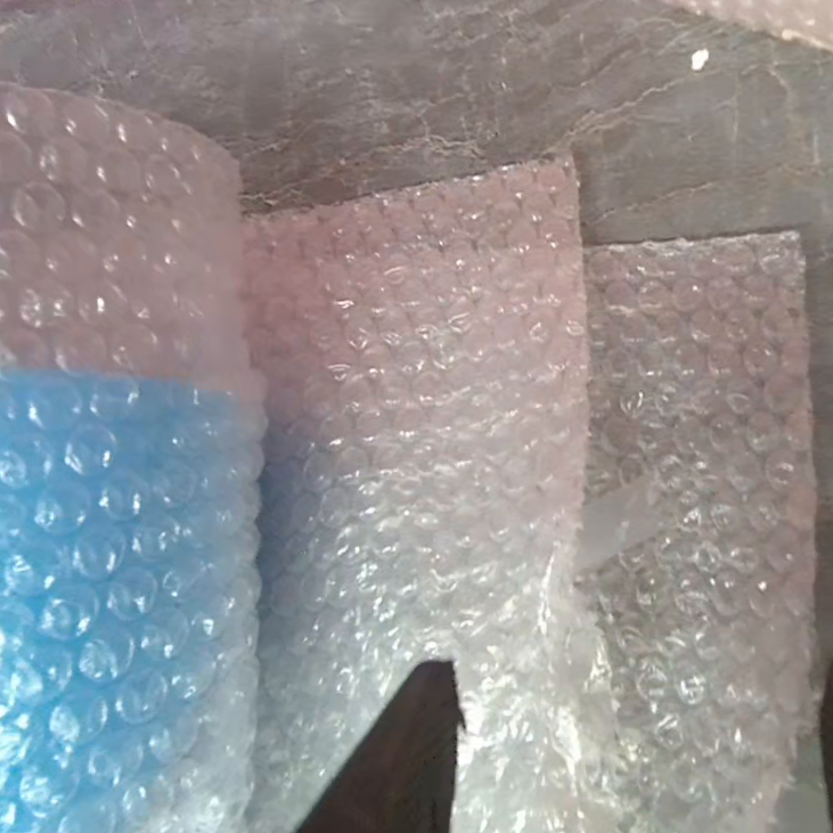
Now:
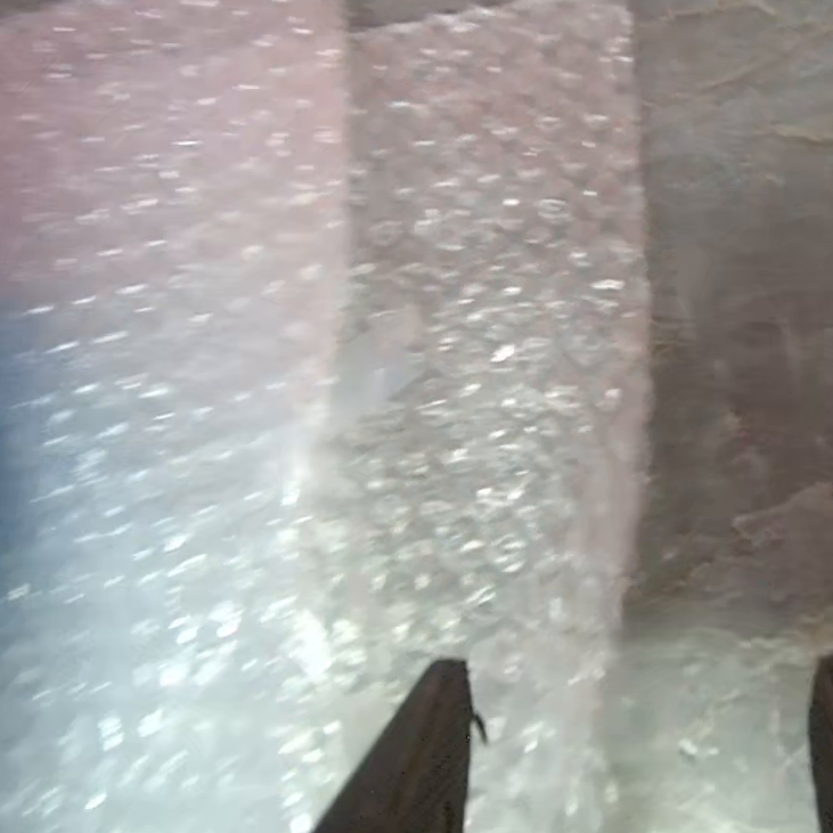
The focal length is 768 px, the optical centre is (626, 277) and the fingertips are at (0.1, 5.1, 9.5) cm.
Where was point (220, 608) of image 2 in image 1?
[468, 710]
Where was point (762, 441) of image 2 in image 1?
out of view
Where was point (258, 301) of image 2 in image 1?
[515, 455]
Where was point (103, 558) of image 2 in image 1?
[375, 654]
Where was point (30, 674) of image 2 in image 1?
[310, 750]
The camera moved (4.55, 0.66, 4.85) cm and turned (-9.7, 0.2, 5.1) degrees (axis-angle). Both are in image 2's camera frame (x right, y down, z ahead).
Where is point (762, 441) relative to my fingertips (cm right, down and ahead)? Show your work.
In image 1: out of view, so can't triangulate
Estimated depth ≈ 15.4 cm
Right of the camera ≈ 2.7 cm
Down from the camera ≈ 3.1 cm
Offset = (right, down, depth) - fingertips = (2.7, 3.1, 15.4) - (0.1, 5.1, 9.5) = (2.6, -2.0, 5.9) cm
Between the fingers? no
